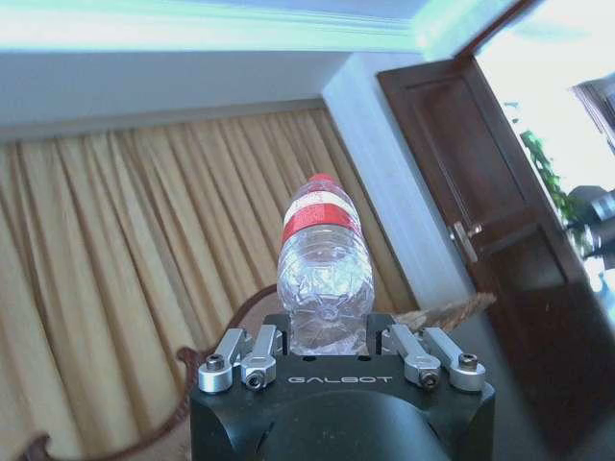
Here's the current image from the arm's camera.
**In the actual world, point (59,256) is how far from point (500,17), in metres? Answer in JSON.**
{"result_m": 2.95}

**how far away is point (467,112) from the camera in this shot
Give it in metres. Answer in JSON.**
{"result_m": 2.42}

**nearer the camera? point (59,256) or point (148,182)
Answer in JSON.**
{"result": "point (59,256)"}

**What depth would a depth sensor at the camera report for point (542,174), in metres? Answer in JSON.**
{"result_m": 2.57}

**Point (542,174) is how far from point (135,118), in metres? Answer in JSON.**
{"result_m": 2.69}

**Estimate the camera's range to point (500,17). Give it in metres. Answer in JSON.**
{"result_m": 2.35}

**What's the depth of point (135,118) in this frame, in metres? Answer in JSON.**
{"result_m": 2.31}

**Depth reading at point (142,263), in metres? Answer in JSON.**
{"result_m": 2.16}

